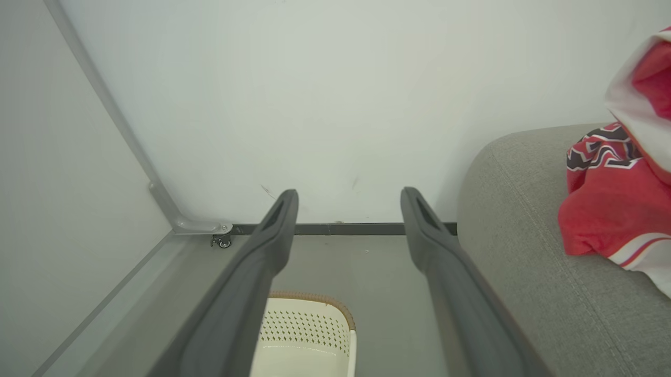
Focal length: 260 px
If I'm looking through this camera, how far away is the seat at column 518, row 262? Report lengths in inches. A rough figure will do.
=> 12 in, roughly.
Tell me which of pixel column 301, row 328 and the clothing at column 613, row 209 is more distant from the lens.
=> Looks like pixel column 301, row 328.
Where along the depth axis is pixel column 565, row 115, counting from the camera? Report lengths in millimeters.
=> The depth is 480 mm.
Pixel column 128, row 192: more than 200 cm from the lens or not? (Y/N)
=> N.
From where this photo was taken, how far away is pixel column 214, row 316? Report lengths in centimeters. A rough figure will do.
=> It's roughly 6 cm from the lens.
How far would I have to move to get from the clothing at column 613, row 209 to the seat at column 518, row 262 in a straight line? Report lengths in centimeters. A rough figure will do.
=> Around 13 cm.
